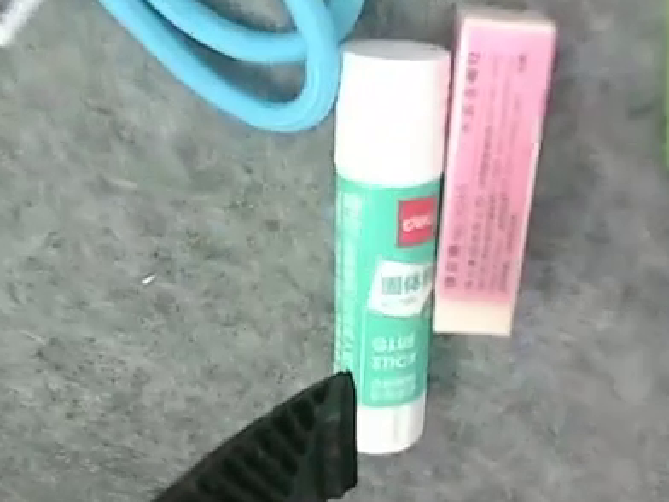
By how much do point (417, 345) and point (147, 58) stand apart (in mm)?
76

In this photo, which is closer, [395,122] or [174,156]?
[395,122]

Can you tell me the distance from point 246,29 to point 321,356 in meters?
0.07

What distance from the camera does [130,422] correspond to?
0.627 ft

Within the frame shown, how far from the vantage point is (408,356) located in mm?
153

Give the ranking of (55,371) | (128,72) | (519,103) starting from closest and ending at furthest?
(519,103), (128,72), (55,371)

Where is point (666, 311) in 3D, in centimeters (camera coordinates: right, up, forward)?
(7.1, -1.3, 15.7)

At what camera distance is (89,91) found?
0.519ft

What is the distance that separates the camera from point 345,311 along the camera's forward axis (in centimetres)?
15.2

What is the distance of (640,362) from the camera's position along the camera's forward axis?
163 millimetres

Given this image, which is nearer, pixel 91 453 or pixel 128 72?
pixel 128 72

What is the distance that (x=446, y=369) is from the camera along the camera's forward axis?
171 millimetres

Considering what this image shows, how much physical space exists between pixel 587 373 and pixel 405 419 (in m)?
0.04

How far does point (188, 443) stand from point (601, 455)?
9.9 centimetres

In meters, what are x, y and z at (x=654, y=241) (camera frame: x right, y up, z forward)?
(0.065, 0.002, 0.152)

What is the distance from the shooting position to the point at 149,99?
0.514 feet

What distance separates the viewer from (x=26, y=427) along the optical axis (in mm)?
197

